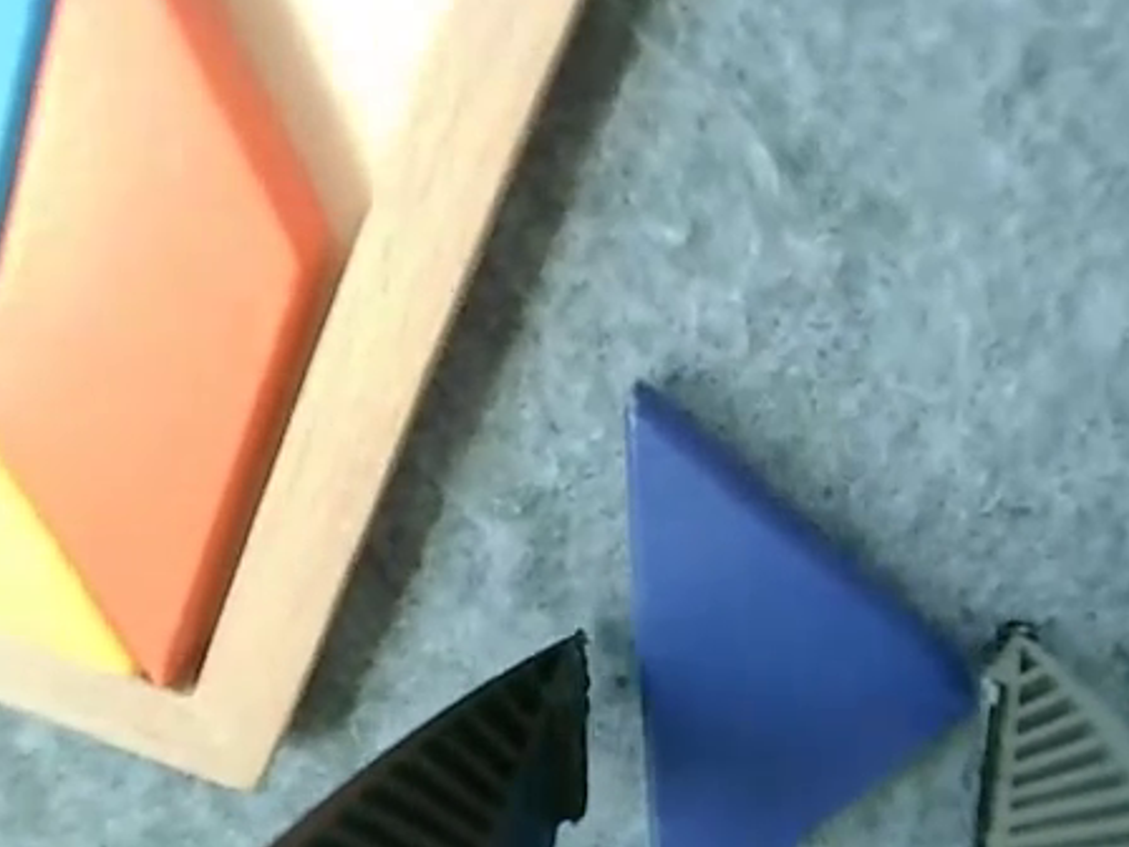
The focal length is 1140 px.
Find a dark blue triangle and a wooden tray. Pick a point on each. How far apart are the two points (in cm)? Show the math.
Dark blue triangle: at (767, 661), depth: about 11.7 cm
Wooden tray: at (429, 293), depth: about 10.2 cm
Offset in the image plane: about 4.7 cm
Depth offset = 11.7 - 10.2 = 1.5 cm
Straight-line distance = sqrt(offset in the image plane^2 + depth offset^2) = sqrt(4.7^2 + 1.5^2) = 4.9 cm
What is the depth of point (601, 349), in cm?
11.1
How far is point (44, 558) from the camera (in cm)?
11.2
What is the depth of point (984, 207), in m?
0.104
